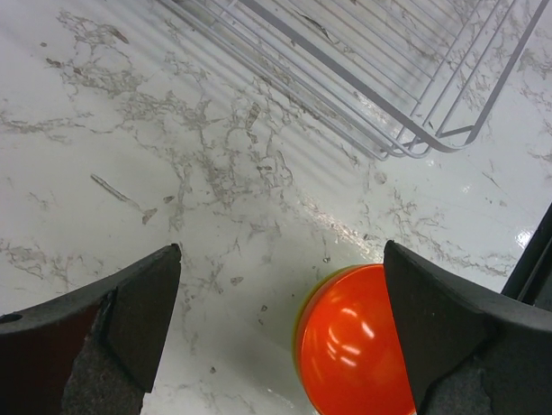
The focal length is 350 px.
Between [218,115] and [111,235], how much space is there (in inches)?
5.40

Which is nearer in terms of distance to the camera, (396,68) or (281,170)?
(281,170)

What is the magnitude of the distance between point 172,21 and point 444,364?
0.344 meters

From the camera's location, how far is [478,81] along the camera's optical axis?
372 mm

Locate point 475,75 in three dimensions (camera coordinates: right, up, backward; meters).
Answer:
(0.216, 0.143, -0.373)

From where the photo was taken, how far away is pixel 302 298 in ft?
1.016

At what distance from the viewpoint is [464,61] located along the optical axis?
36.8 centimetres

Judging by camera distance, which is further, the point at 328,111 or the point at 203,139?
the point at 328,111

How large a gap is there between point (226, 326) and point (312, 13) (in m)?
0.307

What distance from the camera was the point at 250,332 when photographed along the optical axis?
11.76 inches

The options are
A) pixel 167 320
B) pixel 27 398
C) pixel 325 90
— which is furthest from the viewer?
pixel 325 90

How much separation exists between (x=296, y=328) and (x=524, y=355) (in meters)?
0.197

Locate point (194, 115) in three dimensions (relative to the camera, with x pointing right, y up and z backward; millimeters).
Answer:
(-73, 81, -315)

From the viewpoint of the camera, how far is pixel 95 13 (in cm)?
31.3

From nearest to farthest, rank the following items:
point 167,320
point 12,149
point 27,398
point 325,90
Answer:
1. point 27,398
2. point 167,320
3. point 12,149
4. point 325,90

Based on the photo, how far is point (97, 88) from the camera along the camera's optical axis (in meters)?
0.304

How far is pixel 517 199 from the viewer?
361 mm

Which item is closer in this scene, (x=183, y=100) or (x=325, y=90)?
(x=183, y=100)

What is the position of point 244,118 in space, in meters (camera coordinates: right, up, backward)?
(-0.029, 0.081, -0.323)

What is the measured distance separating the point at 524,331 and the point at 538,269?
0.377 m

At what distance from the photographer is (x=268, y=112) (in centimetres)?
32.8

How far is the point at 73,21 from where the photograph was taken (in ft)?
1.013

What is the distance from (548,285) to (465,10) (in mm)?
308
